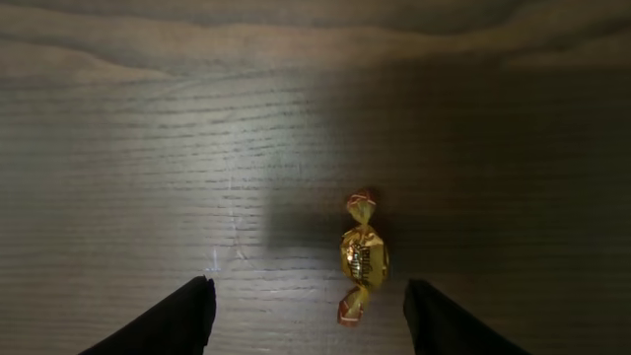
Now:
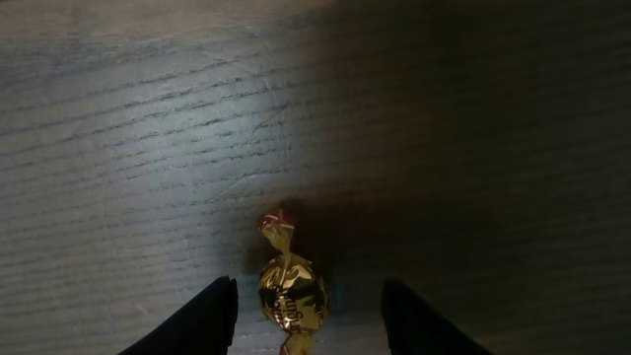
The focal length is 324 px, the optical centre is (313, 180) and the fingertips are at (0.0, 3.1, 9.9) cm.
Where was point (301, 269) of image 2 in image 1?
[375, 236]
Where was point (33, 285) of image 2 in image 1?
[165, 225]
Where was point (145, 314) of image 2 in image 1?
[242, 259]
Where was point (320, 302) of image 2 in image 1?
[385, 262]
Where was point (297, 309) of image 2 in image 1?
[369, 263]
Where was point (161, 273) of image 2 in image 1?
[261, 230]
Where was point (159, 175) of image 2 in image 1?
[277, 156]
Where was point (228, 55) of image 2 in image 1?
[343, 80]
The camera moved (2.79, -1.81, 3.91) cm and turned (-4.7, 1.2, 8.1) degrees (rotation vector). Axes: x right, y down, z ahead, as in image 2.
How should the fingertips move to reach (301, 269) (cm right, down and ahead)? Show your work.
Same point in image 1: (375, 236)
Lens distortion: small
Without the rotation = (375, 236) rotated by (4.7, -1.2, -8.1) degrees = (373, 200)
Parallax in x = 373 − 301 = 72 px
Pixels from centre = 373 − 313 = 60 px
Depth = (focal length × move right − pixels from centre × move ahead) / parallax = (324 × 2.79 − 60 × 3.91) / 72 = (903.96 − 234.6) / 72 = 669.36 / 72 = 9.3 cm
Right of the camera = (x − centre x) × depth / focal length = (301 − 313) × 9.3 / 324 = -0.3 cm
Down from the camera = (y − centre y) × depth / focal length = (269 − 180) × 9.3 / 324 = 2.6 cm
Offset = (right, down, depth) − fingertips = (-0.3, 2.6, 9.3) − (0.0, 3.1, 9.9) = (-0.3, -0.5, -0.6) cm
If I closed now, would that point be between the fingertips? yes
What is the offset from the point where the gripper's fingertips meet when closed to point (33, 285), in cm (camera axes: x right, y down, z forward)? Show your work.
Same point in image 1: (165, 225)
Lens distortion: small
Without the rotation = (165, 225) rotated by (4.7, -1.2, -8.1) degrees = (164, 219)
Parallax in x = 164 − 33 = 131 px
Pixels from centre = 164 − 313 = -149 px
Depth = (focal length × move right − pixels from centre × move ahead) / parallax = (324 × 2.79 − (-149) × 3.91) / 131 = (903.96 − (-582.59)) / 131 = 1486.55 / 131 = 11.3 cm
Right of the camera = (x − centre x) × depth / focal length = (33 − 313) × 11.3 / 324 = -9.8 cm
Down from the camera = (y − centre y) × depth / focal length = (285 − 180) × 11.3 / 324 = 3.7 cm
Offset = (right, down, depth) − fingertips = (-9.8, 3.7, 11.3) − (0.0, 3.1, 9.9) = (-9.8, 0.6, 1.4) cm
If I closed now, would that point be between the fingertips? no
